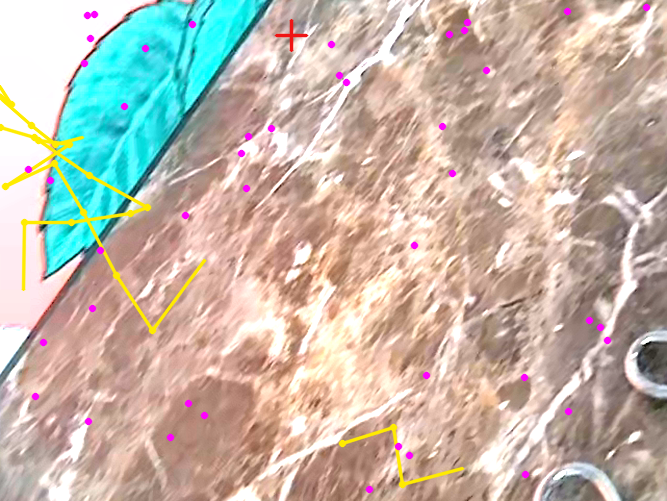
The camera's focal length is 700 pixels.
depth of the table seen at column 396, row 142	47.5 cm.
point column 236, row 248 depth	48.6 cm.
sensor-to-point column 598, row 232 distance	35.9 cm.
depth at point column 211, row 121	58.3 cm.
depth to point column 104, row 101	59.6 cm.
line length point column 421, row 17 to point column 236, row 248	21.8 cm.
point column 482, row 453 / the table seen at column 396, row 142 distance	22.0 cm.
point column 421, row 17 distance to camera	54.3 cm.
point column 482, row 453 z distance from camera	32.3 cm.
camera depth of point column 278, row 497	36.4 cm.
